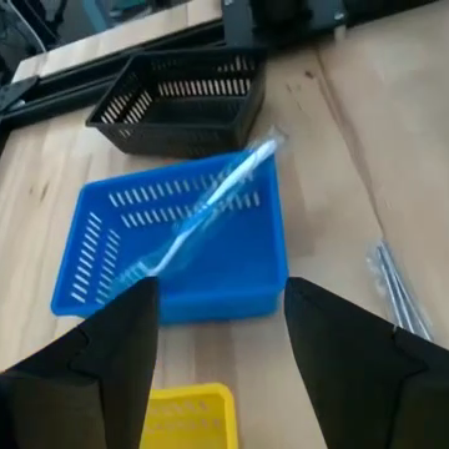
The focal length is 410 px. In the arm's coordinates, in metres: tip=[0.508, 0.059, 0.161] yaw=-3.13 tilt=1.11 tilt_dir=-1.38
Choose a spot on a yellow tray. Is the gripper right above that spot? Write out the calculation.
Yellow tray: pixel (191, 422)
Where the gripper would land: (302, 446)
Error right in the picture ≈ -0.057 m
Error up in the picture ≈ 0.012 m
Picture right, in the arm's axes = (cos(yaw), sin(yaw)) = (cos(-3.13), sin(-3.13)) = (-1.000, -0.012)
Picture up, in the arm's axes = (-sin(yaw), cos(yaw)) = (0.012, -1.000)
Move = error right · picture right + error up · picture up = -0.057 · (-1.000, -0.012) + 0.012 · (0.012, -1.000) = (0.057, -0.011) m
Goal = tip + move = (0.508, 0.059) + (0.057, -0.011) = (0.565, 0.048) m
Length of the move = √(0.057² + (-0.011)²) = 0.058 m
Lined up (within 0.02 m)? 0.058 ≥ 0.02, so no
